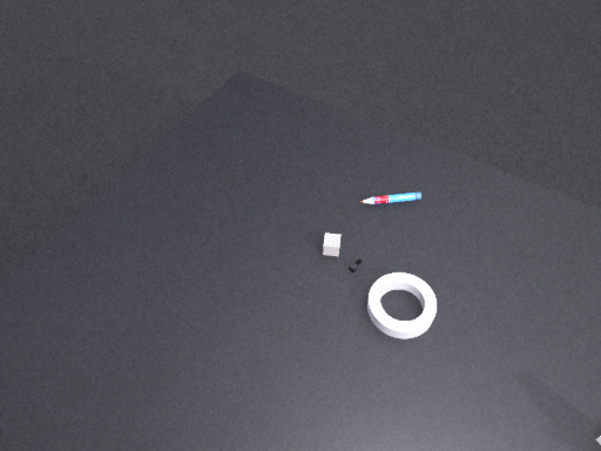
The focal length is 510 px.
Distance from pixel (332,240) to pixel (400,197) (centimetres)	18.4
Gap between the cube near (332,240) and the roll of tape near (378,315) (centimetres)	9.2
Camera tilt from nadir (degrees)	38
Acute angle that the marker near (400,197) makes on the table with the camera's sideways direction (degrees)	7
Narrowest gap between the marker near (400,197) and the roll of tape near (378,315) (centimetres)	17.6
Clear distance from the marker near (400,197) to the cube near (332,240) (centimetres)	10.7
